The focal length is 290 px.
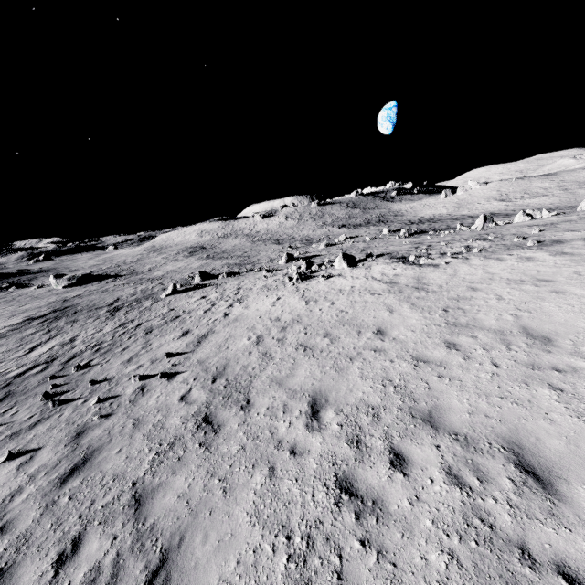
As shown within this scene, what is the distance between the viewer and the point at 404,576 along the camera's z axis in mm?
3660

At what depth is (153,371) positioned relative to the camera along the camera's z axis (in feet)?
37.7

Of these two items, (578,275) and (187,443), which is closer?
(187,443)

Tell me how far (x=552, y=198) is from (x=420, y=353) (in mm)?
67280

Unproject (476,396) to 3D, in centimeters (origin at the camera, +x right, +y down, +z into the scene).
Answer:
(387, 218, 614)

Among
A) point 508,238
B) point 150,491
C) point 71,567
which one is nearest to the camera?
point 71,567

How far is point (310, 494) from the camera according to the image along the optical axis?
499cm

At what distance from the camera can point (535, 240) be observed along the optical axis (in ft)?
45.3

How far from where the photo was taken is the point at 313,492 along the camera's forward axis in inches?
197

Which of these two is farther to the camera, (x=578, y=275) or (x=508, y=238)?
(x=508, y=238)

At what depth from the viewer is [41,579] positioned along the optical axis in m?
4.64

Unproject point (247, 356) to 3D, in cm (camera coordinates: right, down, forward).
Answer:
(-167, 235, 1082)

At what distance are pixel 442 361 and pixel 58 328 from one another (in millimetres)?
28109

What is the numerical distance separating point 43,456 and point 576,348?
13368 millimetres

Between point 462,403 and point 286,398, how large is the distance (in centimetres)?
410

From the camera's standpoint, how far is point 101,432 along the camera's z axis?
813cm

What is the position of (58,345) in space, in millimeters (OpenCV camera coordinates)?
(-15046, 3445, 18844)

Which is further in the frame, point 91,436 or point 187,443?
point 91,436

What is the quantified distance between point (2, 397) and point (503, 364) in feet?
60.1

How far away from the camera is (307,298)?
16.1 m

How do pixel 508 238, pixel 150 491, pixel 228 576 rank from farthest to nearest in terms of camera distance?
pixel 508 238, pixel 150 491, pixel 228 576

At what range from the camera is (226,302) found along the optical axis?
2077 cm

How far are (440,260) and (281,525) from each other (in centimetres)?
1534
